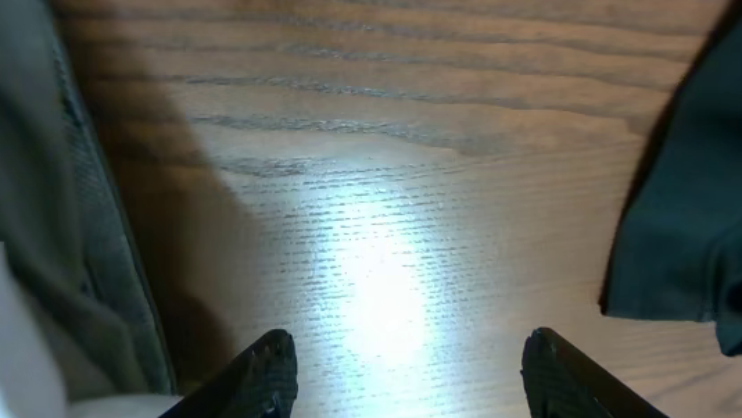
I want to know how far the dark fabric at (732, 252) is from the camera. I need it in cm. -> 25.2
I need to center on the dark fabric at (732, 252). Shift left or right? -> right
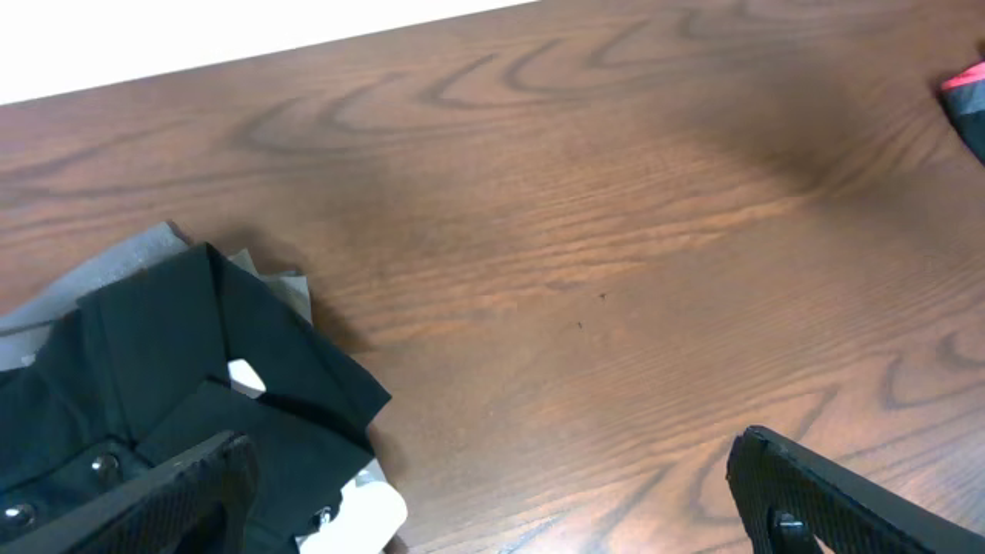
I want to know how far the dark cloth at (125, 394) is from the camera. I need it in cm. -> 27.8
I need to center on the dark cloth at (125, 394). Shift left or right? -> left
